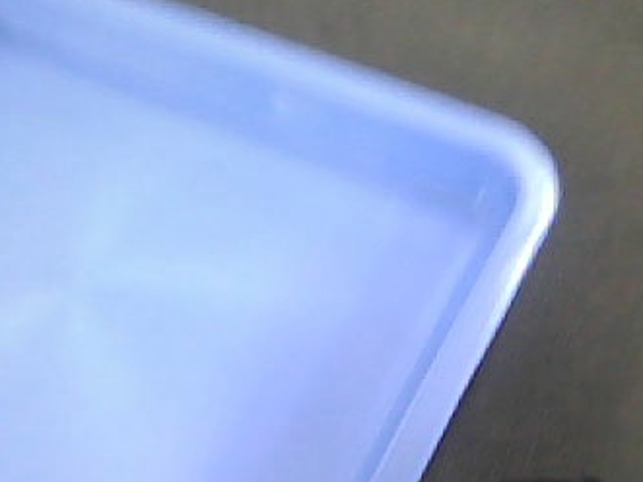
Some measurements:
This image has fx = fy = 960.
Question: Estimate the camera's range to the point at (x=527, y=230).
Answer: The point at (x=527, y=230) sits about 36.6 centimeters away.

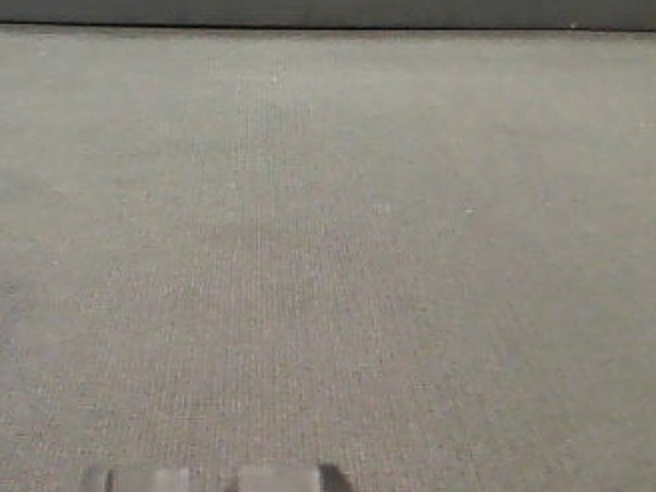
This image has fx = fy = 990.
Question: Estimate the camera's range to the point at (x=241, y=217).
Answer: The point at (x=241, y=217) sits about 55.7 centimeters away.

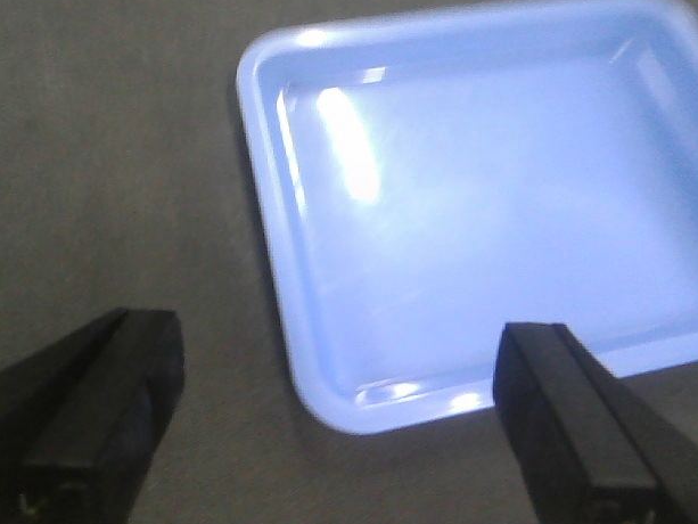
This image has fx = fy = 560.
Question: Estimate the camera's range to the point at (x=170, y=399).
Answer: The point at (x=170, y=399) sits about 10.8 centimeters away.

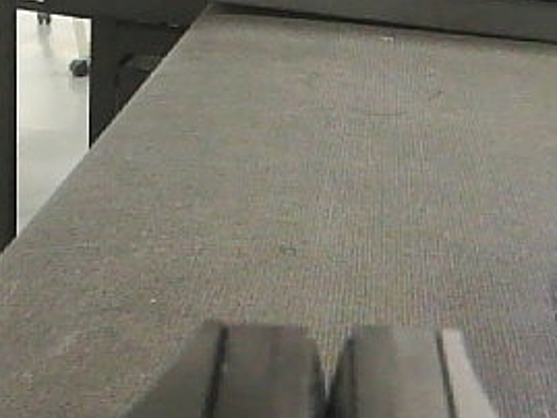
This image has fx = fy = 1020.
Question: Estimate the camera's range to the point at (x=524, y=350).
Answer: The point at (x=524, y=350) sits about 44.5 centimeters away.

